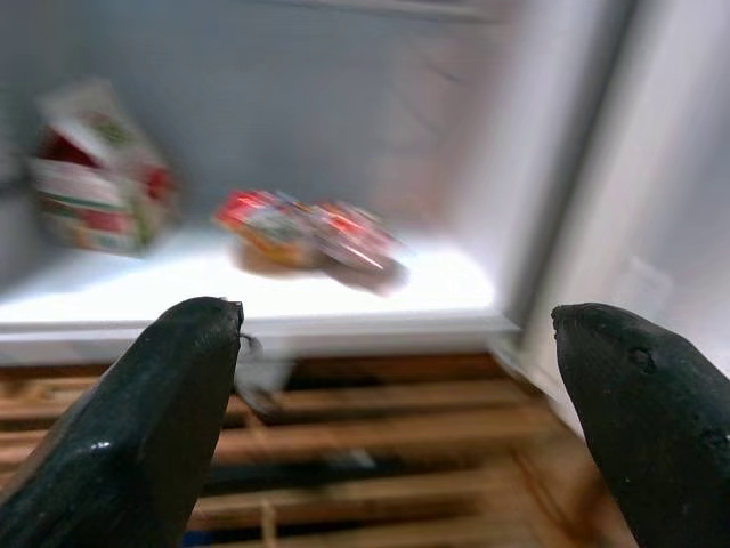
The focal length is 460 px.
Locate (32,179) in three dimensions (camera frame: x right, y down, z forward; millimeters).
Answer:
(-231, -62, 319)

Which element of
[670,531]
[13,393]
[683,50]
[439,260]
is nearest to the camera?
[670,531]

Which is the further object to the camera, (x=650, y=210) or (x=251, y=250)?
(x=251, y=250)

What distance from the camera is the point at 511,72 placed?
0.32 metres

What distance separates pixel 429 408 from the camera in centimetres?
30.4

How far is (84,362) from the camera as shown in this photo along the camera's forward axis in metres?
0.29

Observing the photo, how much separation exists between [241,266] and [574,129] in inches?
9.17

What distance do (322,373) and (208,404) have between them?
0.23 meters

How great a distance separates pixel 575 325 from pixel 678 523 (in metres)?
0.04

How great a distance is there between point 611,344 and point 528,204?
0.825ft

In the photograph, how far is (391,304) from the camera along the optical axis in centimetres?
31.6

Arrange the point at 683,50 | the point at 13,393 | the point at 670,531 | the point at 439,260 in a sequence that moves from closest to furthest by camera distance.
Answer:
the point at 670,531
the point at 683,50
the point at 13,393
the point at 439,260

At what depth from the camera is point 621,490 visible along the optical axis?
2.99 inches

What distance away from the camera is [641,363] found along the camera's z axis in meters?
0.07

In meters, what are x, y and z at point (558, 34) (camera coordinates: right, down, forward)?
(0.115, -0.140, 0.273)

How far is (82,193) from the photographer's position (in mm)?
317

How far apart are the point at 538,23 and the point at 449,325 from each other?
205mm

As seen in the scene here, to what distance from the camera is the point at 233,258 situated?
1.096 feet

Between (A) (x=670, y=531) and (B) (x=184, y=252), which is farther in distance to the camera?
(B) (x=184, y=252)

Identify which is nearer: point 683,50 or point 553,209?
point 683,50

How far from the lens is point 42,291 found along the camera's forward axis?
28.7cm

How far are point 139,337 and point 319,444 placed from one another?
0.24 m

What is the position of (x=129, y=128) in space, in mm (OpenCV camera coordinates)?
(-170, -102, 330)
